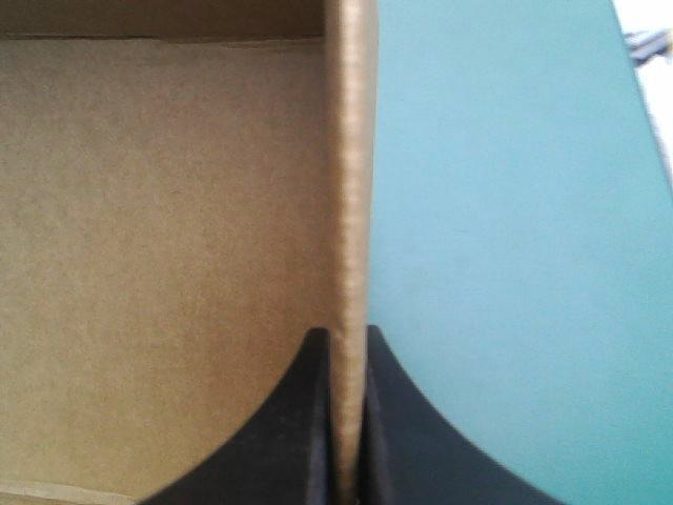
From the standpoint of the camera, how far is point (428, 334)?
0.886ft

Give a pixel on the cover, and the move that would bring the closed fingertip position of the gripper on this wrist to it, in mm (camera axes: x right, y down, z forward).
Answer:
[506, 262], offset (86, -14, 145)

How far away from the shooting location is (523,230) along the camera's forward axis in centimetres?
26.8

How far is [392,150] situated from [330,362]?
0.668 feet

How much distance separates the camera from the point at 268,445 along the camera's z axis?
7.3 centimetres

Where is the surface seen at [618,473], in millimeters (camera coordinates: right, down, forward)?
(135, 118, 250)

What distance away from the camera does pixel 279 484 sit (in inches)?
2.48

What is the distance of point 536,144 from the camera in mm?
271

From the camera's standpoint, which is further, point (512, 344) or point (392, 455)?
point (512, 344)

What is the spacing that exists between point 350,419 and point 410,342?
0.187 meters

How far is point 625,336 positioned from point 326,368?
8.51 inches

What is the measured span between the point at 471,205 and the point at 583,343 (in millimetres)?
87

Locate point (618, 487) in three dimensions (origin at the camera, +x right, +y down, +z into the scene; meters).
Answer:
(0.135, 0.124, 0.250)

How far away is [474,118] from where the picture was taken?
0.912 feet

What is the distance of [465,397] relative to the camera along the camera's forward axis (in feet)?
0.861

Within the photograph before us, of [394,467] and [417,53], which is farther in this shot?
[417,53]

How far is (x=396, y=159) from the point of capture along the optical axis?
289mm
